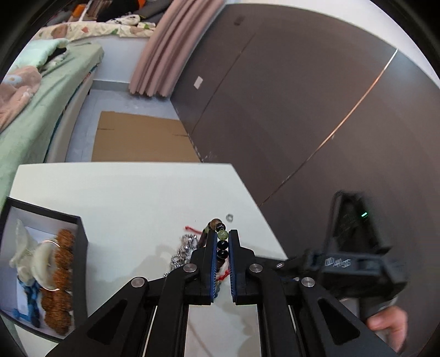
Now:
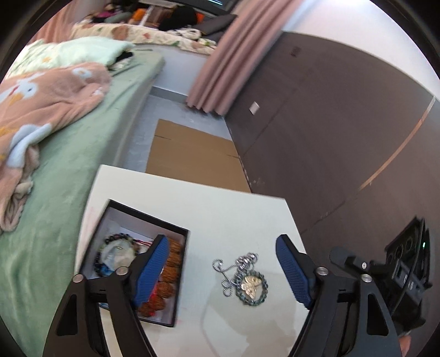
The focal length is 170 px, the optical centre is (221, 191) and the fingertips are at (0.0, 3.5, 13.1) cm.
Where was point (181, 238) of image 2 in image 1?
[75, 228]
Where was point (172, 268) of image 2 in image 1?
[64, 271]
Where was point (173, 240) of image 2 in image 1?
[68, 233]
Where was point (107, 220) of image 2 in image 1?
[12, 223]
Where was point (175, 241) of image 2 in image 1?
[66, 234]
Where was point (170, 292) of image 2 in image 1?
[69, 303]
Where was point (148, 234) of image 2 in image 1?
[53, 231]
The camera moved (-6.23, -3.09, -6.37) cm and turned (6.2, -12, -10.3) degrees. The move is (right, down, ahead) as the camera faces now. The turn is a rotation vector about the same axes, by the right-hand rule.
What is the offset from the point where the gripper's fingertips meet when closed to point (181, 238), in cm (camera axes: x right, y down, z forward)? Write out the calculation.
Match in image 1: (75, 228)
Lens distortion: too large to triangulate
Depth ≈ 19.2 cm
Right of the camera ≈ -4.7 cm
Down from the camera ≈ 5.6 cm
From the fingertips = (right, down, depth) - fingertips = (-4.7, 5.6, 19.2) - (0.0, 3.5, 13.1) = (-4.7, 2.1, 6.1) cm
Would the fingertips close on that exact spot? no
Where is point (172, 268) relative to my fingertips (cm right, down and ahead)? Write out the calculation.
Match in image 1: (64, 271)
Lens distortion: too large to triangulate
Depth ≈ 15.8 cm
Right of the camera ≈ -5.1 cm
Down from the camera ≈ 8.1 cm
From the fingertips = (right, down, depth) - fingertips = (-5.1, 8.1, 15.8) - (0.0, 3.5, 13.1) = (-5.1, 4.6, 2.7) cm
Would the fingertips close on that exact spot? no
